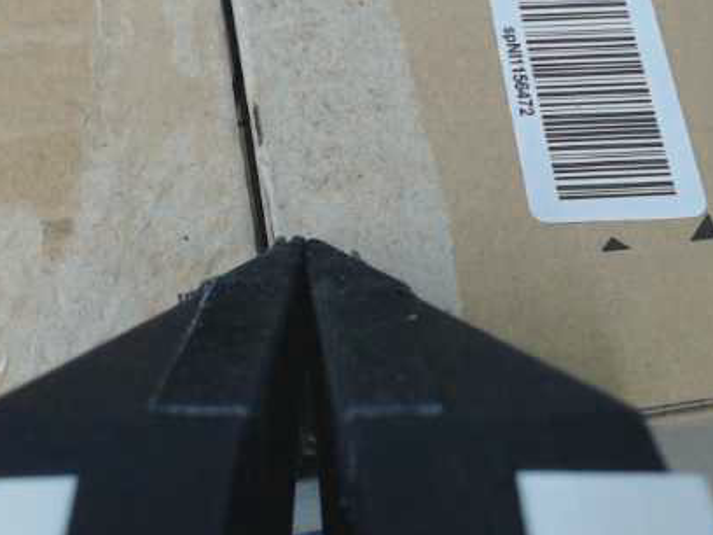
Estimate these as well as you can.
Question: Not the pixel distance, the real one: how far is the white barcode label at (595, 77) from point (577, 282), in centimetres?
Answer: 3.6 centimetres.

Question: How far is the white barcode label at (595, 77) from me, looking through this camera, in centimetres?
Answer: 18.0 centimetres.

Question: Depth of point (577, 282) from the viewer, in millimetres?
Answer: 164 millimetres.

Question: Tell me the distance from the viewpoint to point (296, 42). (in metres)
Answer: 0.179 metres.

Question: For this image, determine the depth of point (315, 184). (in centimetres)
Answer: 16.8 centimetres.

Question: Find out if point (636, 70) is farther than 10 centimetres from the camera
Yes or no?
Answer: Yes.

